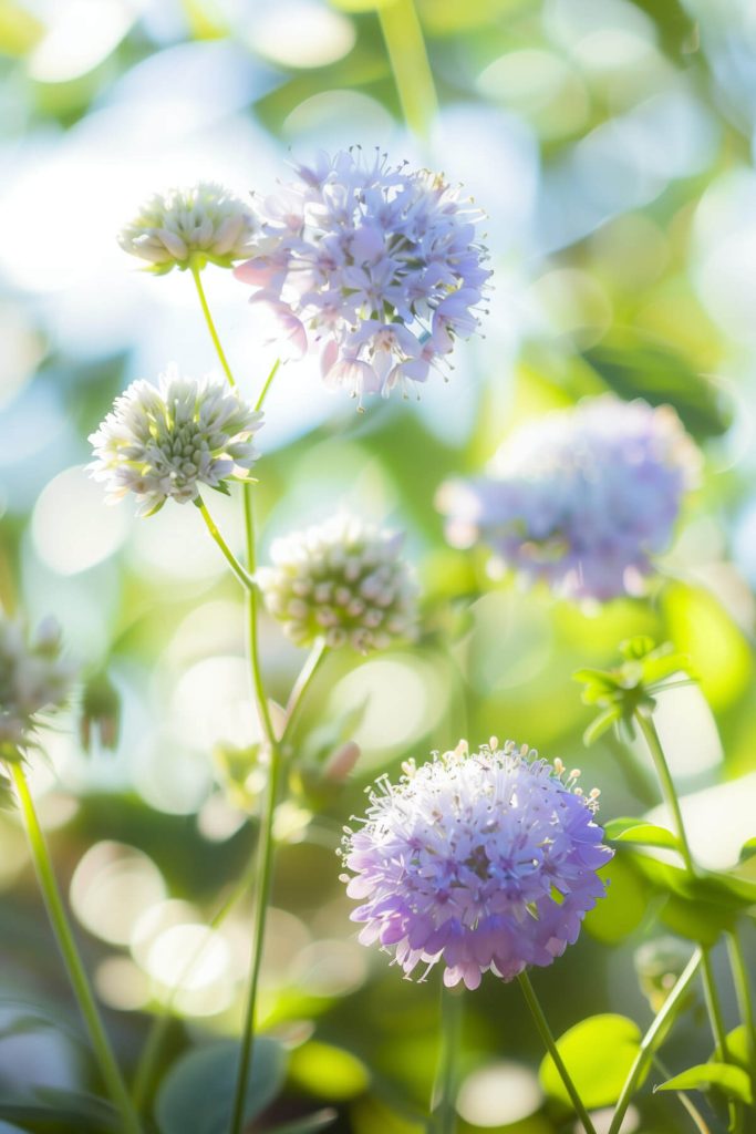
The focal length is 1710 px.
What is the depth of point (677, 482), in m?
0.381
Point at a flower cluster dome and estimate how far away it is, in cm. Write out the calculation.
Location: (475, 863)
Opposite edges: (352, 897), (600, 827)
Apparent span = sqrt((600 - 352)^2 + (897 - 827)^2) = 258 px
Physical span ≈ 3.6 cm
Distance = focal length * physical span / apparent span = 1710 * 3.6 / 258 = 23.9 cm
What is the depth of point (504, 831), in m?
0.240
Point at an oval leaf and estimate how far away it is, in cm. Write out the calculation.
Location: (594, 1060)
Opposite edges: (556, 1099), (632, 1022)
Apparent span = sqrt((632 - 556)^2 + (1099 - 1022)^2) = 108 px
Physical span ≈ 1.8 cm
Distance = focal length * physical span / apparent span = 1710 * 1.8 / 108 = 28.5 cm
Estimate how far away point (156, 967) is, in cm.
36.3
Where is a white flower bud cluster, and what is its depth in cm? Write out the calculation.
Location: (174, 439)
Opposite edges: (90, 466), (260, 414)
Apparent span = sqrt((260 - 90)^2 + (466 - 414)^2) = 178 px
Physical span ≈ 2.6 cm
Distance = focal length * physical span / apparent span = 1710 * 2.6 / 178 = 25.0 cm
